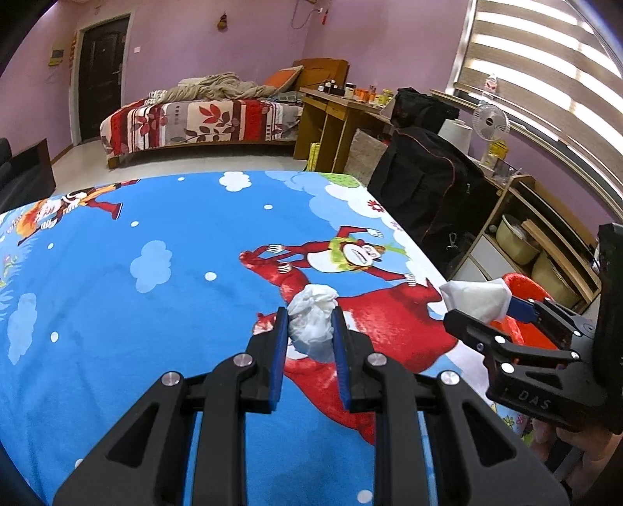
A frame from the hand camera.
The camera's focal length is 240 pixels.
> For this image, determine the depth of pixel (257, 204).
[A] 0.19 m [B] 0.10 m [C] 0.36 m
[C] 0.36 m
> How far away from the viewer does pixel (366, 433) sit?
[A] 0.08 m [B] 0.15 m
[B] 0.15 m
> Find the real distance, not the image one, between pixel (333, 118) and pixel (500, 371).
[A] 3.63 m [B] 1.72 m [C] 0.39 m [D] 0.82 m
[B] 1.72 m
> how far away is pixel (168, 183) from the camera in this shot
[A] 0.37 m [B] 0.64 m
[A] 0.37 m
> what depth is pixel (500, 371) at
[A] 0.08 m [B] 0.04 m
[A] 0.08 m
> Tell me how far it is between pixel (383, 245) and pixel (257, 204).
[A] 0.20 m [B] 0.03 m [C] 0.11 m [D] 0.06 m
[A] 0.20 m
